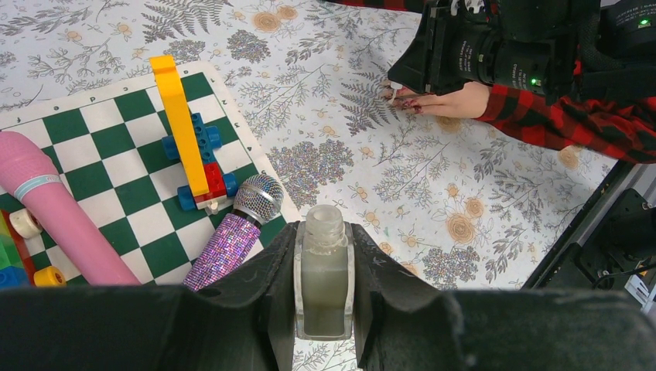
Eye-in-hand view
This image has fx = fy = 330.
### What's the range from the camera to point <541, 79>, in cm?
around 30 cm

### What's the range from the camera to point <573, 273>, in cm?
around 46 cm

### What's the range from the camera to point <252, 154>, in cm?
around 41 cm

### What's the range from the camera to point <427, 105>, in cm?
around 48 cm

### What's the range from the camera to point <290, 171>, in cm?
around 42 cm

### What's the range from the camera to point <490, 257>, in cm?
around 44 cm

